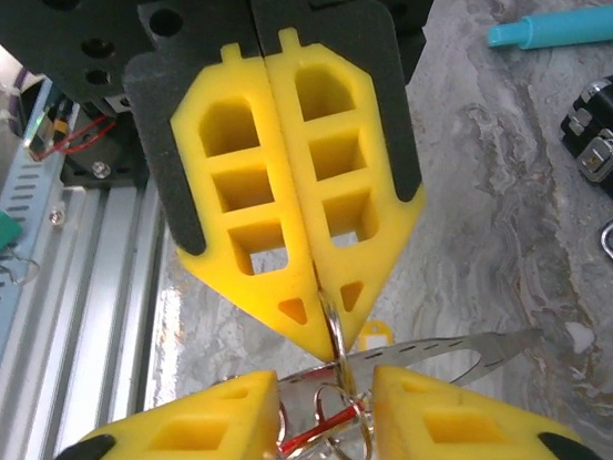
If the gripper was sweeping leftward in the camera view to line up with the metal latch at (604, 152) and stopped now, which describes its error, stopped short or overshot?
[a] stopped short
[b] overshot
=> [b] overshot
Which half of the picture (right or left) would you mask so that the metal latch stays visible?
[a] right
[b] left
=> [b] left
